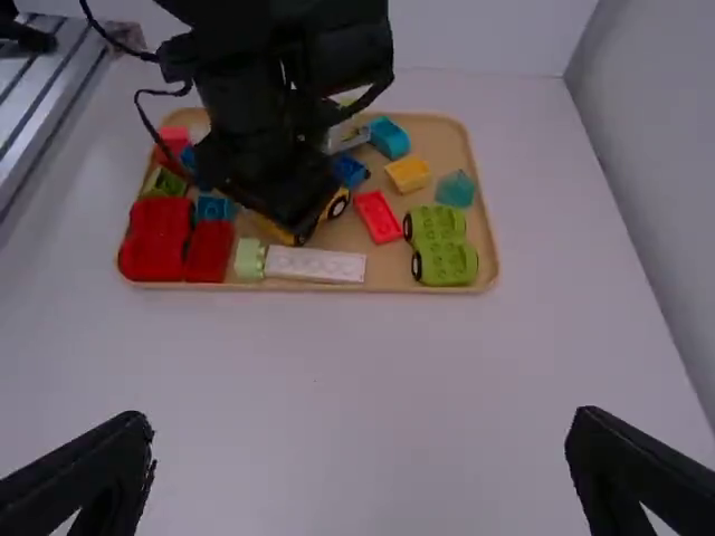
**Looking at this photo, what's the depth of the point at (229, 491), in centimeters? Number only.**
32.6

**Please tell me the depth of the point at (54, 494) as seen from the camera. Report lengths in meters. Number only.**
0.067

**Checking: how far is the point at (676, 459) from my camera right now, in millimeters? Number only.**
68

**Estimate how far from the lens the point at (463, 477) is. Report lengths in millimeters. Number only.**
343

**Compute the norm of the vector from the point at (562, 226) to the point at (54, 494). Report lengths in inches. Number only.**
20.6

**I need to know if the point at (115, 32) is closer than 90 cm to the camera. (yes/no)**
yes

